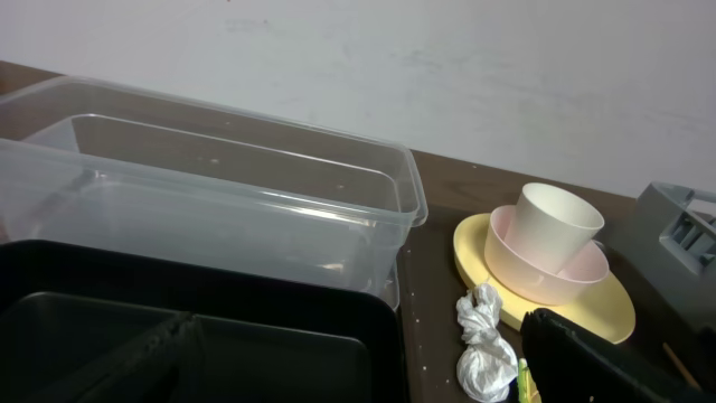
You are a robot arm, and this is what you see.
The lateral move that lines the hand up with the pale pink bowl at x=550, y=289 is eighteen centimetres right.
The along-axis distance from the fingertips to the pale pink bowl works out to twenty centimetres.
